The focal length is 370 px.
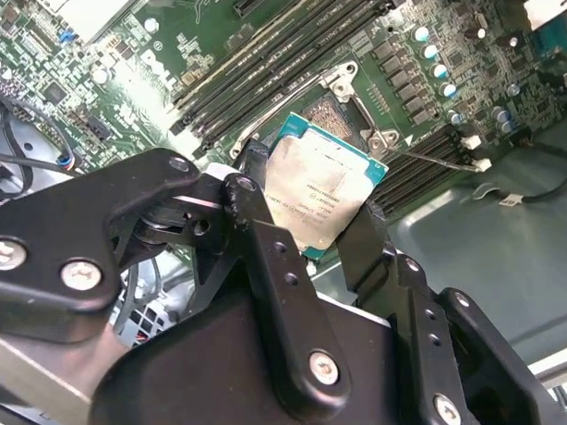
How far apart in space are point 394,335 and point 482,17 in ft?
0.713

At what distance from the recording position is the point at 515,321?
0.588 ft

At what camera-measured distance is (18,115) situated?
9.46 inches

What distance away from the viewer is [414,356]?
3.13 inches

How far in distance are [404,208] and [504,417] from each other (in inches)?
8.15

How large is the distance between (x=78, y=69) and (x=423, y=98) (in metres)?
0.225

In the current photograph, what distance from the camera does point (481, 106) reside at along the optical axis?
24.9 centimetres

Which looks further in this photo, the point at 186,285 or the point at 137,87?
the point at 186,285

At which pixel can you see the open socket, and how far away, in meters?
[346,112], 0.246 meters

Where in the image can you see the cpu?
(323, 199)

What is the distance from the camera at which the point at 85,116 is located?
243mm

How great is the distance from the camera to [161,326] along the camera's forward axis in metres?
0.333

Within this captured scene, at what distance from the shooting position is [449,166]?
0.868 ft

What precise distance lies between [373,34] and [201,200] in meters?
0.178

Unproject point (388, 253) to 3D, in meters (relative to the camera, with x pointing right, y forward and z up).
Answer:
(0.037, 0.128, -0.014)

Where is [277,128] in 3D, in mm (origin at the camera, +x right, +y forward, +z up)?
(-4, 249, 57)

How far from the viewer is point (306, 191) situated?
0.482ft

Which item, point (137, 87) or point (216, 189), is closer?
point (216, 189)
